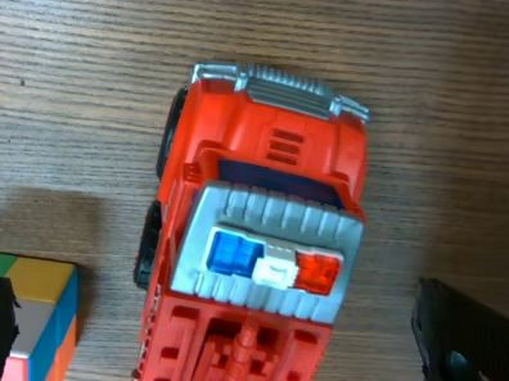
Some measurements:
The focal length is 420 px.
Q: am i left of the colour cube
Yes or no?
A: No
Q: how far forward along the gripper's axis is the colour cube relative to the finger tips
(in centimeters) Digits only.
A: 5.4
